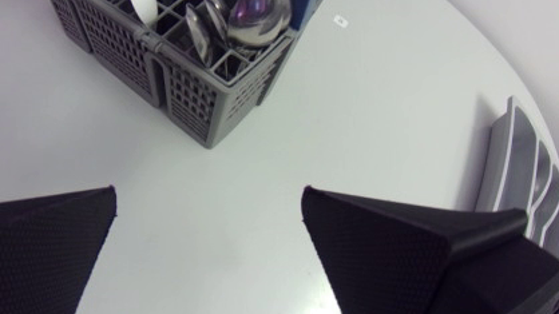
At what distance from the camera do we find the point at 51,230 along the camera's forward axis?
0.056 m

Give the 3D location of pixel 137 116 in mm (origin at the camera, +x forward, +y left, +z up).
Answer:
(251, 128, 35)

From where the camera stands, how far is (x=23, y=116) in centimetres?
21.5

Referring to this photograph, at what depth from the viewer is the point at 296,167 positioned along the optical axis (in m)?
0.283

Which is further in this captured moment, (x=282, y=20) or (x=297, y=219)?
(x=297, y=219)

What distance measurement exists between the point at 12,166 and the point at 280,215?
254 millimetres

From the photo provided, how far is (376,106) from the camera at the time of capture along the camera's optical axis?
332 millimetres

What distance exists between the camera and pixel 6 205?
50mm

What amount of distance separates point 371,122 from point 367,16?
161mm

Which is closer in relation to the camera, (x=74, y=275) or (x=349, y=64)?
(x=74, y=275)

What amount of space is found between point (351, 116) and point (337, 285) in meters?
0.248

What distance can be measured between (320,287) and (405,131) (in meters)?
0.196

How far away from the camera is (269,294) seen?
245 millimetres

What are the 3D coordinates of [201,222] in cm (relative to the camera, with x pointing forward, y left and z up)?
(24.5, 6.3, -5.6)

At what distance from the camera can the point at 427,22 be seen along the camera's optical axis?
0.420 meters

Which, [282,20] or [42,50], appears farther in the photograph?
[42,50]

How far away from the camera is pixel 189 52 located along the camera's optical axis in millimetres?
153
